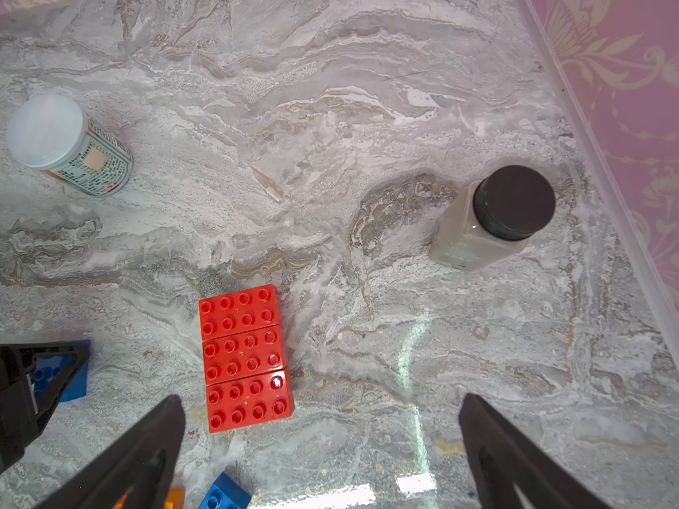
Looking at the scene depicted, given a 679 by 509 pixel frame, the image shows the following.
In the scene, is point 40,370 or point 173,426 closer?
point 173,426

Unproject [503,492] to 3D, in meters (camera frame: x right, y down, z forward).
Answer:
(0.043, 0.059, 0.081)

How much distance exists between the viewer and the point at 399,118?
0.316m

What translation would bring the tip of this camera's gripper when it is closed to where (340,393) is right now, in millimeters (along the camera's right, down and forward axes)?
(6, 66, 160)

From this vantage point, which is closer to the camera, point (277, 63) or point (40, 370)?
point (40, 370)

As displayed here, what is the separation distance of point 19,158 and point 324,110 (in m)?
0.287

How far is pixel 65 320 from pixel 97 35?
0.336 meters

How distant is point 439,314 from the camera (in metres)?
0.271

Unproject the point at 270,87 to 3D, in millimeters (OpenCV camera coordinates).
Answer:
(-81, -182, 325)

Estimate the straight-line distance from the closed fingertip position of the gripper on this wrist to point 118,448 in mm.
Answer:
57

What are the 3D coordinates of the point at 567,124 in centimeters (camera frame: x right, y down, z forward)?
(23.7, -12.7, 31.4)

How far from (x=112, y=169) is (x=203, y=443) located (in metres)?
0.263

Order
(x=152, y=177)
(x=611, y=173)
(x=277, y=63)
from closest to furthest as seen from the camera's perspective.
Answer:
1. (x=152, y=177)
2. (x=277, y=63)
3. (x=611, y=173)

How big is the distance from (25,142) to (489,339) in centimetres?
44.2

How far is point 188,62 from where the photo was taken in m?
0.332

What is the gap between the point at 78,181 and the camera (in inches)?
10.19

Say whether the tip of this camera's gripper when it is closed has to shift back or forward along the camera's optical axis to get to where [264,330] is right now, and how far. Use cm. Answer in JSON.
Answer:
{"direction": "forward", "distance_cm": 13.3}

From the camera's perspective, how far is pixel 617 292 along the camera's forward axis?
277 mm

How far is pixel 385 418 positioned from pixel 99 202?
0.356 m

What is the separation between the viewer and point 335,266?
0.918ft

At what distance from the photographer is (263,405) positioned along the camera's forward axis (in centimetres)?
21.7

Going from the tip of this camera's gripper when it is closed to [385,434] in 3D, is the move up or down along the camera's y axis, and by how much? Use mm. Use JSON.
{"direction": "down", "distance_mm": 93}

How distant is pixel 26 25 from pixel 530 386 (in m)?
0.705

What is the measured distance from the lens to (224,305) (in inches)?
9.11

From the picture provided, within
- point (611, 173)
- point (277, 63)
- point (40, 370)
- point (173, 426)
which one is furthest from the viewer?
point (611, 173)

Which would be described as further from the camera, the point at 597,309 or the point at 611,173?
the point at 611,173

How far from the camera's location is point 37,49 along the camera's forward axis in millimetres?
337
